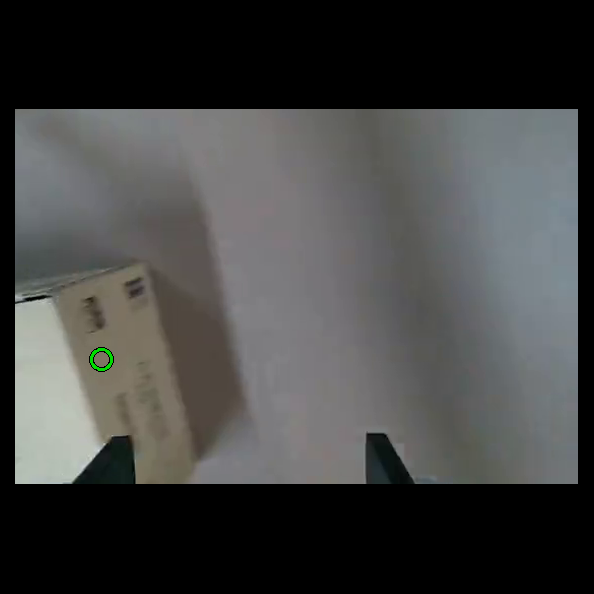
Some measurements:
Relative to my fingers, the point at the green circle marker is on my left.
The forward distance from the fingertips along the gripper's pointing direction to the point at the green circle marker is 28.0cm.
